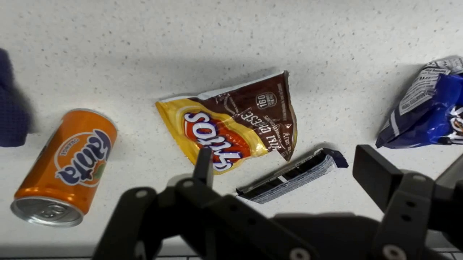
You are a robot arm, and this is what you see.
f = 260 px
depth to the upright can near [70, 163] (millimeters): 229
breadth of the upright can near [70, 163] (millimeters): 57
sensor-to-black wrapper near [292, 176] distance (millimeters): 344
